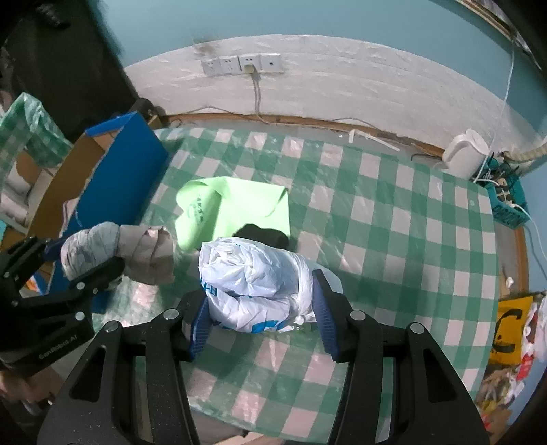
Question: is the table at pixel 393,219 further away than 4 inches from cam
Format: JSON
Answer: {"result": true}

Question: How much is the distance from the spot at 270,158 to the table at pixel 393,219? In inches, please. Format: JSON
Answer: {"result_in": 7.9}

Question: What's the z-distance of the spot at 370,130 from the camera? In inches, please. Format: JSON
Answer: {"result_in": 29.9}

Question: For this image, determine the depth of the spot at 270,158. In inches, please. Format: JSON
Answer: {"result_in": 12.1}

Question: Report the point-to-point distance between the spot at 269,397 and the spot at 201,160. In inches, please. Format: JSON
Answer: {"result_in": 13.6}

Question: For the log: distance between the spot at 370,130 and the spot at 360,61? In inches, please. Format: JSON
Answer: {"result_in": 12.6}

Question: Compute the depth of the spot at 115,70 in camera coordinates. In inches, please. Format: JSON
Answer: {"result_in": 26.2}

